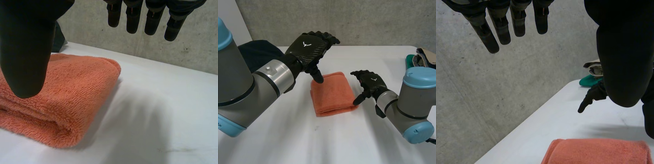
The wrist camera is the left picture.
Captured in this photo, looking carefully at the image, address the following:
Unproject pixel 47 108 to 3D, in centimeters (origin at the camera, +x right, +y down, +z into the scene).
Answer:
(-6.3, 2.9, 13.8)

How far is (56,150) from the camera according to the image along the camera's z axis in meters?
0.142

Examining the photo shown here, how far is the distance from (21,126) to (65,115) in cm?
6.5

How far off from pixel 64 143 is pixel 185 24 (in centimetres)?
60.6

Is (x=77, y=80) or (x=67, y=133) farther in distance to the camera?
(x=77, y=80)

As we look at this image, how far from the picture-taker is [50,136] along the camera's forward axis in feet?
0.478

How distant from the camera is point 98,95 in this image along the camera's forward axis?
0.179 m

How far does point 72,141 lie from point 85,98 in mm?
48

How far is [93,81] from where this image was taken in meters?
0.191

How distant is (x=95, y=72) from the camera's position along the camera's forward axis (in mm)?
217

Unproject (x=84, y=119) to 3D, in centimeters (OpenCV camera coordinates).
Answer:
(-2.5, 4.1, 14.4)

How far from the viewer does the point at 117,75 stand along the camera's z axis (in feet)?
0.857

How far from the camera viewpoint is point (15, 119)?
0.161 m

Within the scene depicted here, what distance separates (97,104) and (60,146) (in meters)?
0.062

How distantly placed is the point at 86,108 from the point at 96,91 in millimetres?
32

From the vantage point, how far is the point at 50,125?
0.151 meters

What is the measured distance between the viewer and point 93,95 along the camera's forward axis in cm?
17.1

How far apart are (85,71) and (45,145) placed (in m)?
0.114

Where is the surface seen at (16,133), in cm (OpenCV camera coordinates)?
(-10.6, 6.1, 15.5)
